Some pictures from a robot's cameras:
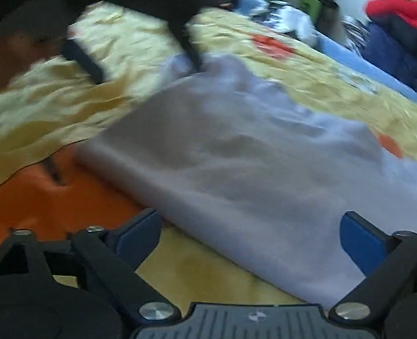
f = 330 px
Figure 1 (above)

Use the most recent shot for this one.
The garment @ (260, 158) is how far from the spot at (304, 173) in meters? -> Around 0.039m, point to point.
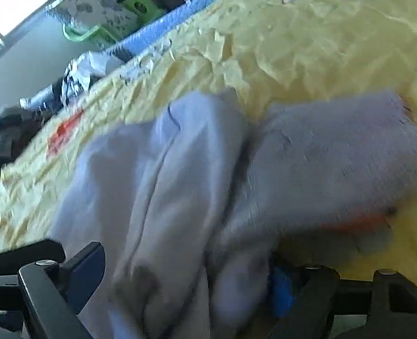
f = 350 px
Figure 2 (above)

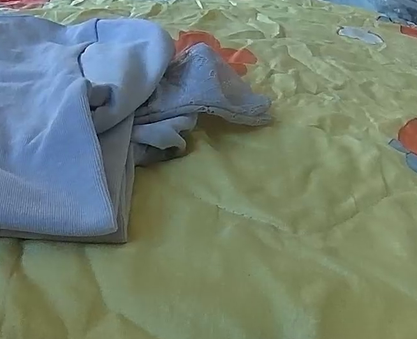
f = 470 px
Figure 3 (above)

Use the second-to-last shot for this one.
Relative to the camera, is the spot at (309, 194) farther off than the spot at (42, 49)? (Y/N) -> N
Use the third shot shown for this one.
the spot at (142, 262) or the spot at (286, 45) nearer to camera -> I'd say the spot at (142, 262).
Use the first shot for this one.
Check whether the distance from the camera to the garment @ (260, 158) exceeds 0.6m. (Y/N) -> N
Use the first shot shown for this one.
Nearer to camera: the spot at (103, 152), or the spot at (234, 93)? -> It looks like the spot at (103, 152) is nearer.
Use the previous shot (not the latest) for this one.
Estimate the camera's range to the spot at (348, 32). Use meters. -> Close to 0.234m.
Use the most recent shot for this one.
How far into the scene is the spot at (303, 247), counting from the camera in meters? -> Roughly 0.193m.
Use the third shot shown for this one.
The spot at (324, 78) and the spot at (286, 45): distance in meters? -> Close to 0.087m.
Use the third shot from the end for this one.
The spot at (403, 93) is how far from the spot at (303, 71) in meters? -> Straight line: 0.289m.
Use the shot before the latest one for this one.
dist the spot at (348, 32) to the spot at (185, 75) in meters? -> Straight line: 0.193m.
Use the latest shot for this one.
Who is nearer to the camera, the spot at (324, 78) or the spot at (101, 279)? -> That's the spot at (101, 279).
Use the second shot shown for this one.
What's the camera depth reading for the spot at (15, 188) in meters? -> Estimated at 0.471m.
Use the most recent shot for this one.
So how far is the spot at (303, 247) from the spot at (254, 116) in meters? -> approx 0.113m
